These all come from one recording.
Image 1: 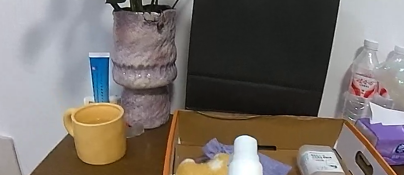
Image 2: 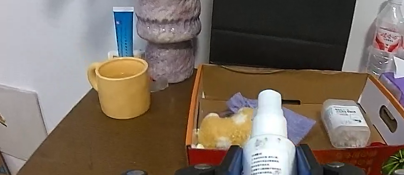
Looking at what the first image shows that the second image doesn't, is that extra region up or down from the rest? up
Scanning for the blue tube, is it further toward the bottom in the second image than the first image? no
